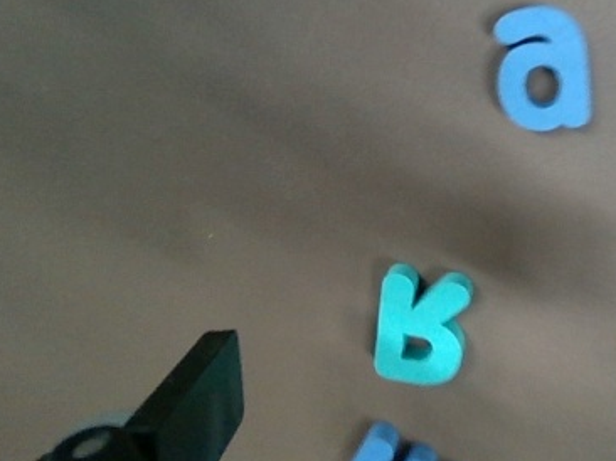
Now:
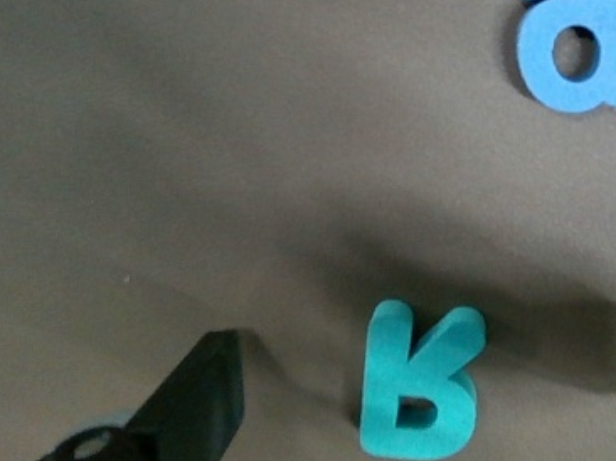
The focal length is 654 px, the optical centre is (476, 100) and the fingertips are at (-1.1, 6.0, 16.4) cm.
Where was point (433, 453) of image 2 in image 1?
[429, 380]
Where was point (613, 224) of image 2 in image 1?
[572, 216]
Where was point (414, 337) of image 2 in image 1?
[416, 292]
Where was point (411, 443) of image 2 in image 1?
[413, 371]
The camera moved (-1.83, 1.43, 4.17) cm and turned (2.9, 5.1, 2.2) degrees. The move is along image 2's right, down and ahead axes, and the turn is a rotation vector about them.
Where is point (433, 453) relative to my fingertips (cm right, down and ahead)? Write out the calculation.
In image 1: (429, 380)
Lens distortion: small
Without the rotation = (429, 380) rotated by (-2.9, -5.1, -2.2) degrees = (380, 426)
Parallax in x = 380 − 433 = -53 px
Pixels from centre = 380 − 476 = -96 px
Depth = (focal length × move right − pixels from centre × move ahead) / parallax = (654 × (-1.83) − (-96) × 4.17) / (-53) = (-1196.82 − (-400.32)) / (-53) = -796.5 / (-53) = 15.0 cm
Right of the camera = (x − centre x) × depth / focal length = (433 − 476) × 15.0 / 654 = -1.0 cm
Down from the camera = (y − centre y) × depth / focal length = (453 − 100) × 15.0 / 654 = 8.1 cm
Offset = (right, down, depth) − fingertips = (-1.0, 8.1, 15.0) − (-1.1, 6.0, 16.4) = (0.1, 2.1, -1.4) cm
Between the fingers? no
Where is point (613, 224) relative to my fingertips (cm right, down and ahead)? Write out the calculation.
In image 1: (572, 216)
Lens distortion: small
Without the rotation = (572, 216) rotated by (-2.9, -5.1, -2.2) degrees = (519, 247)
Parallax in x = 519 − 613 = -94 px
Pixels from centre = 519 − 476 = 43 px
Depth = (focal length × move right − pixels from centre × move ahead) / parallax = (654 × (-1.83) − 43 × 4.17) / (-94) = (-1196.82 − 179.31) / (-94) = -1376.13 / (-94) = 14.6 cm
Right of the camera = (x − centre x) × depth / focal length = (613 − 476) × 14.6 / 654 = 3.1 cm
Down from the camera = (y − centre y) × depth / focal length = (224 − 100) × 14.6 / 654 = 2.8 cm
Offset = (right, down, depth) − fingertips = (3.1, 2.8, 14.6) − (-1.1, 6.0, 16.4) = (4.2, -3.2, -1.8) cm
Between the fingers? no
